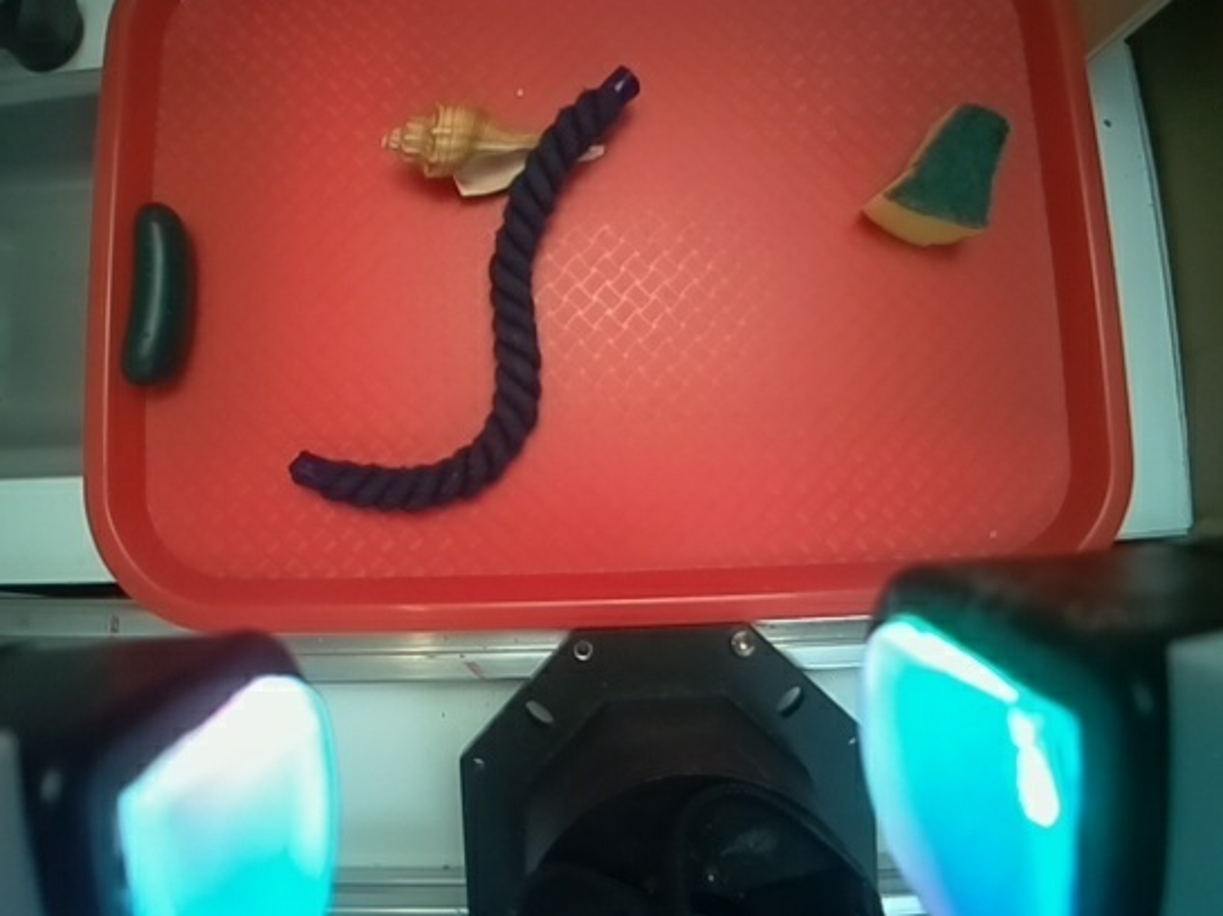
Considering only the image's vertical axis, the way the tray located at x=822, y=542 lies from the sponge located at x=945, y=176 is down.
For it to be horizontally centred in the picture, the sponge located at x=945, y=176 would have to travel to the left.
